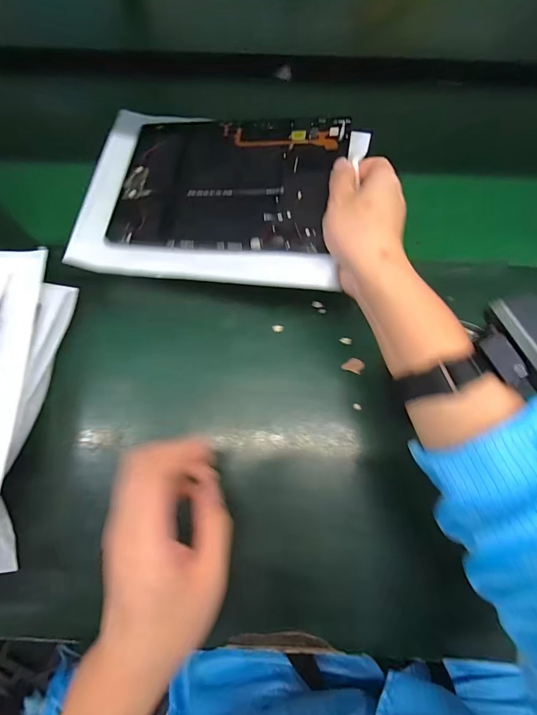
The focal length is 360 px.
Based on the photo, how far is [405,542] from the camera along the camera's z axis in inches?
14.70

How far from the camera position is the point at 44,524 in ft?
1.181

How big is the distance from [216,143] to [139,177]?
91mm

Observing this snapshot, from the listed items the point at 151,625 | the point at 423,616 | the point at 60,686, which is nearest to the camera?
the point at 151,625

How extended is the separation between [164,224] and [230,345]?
142 mm

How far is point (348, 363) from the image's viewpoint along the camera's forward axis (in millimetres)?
389

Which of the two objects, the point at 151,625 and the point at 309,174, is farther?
the point at 309,174

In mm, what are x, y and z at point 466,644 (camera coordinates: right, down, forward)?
(177, 257, 322)

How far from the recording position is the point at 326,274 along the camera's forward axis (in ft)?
1.071

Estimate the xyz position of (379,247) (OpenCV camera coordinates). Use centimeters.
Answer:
(8.3, -8.3, 27.1)

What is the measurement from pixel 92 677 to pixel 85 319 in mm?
296

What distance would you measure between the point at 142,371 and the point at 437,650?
0.392m

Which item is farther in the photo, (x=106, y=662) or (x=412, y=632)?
(x=412, y=632)

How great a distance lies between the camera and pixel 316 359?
39.7 cm

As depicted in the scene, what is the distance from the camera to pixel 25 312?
338mm

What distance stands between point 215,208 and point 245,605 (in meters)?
0.425

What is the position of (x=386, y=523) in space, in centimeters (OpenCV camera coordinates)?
(12.5, 17.7, 38.5)

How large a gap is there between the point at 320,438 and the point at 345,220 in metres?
0.207

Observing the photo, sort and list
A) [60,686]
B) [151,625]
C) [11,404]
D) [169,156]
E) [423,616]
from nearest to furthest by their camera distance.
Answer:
[151,625] → [60,686] → [11,404] → [423,616] → [169,156]

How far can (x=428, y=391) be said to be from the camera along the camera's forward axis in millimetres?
254

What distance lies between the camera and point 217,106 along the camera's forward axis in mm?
708

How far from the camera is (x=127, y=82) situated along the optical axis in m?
0.637

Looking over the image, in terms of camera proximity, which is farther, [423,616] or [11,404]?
[423,616]
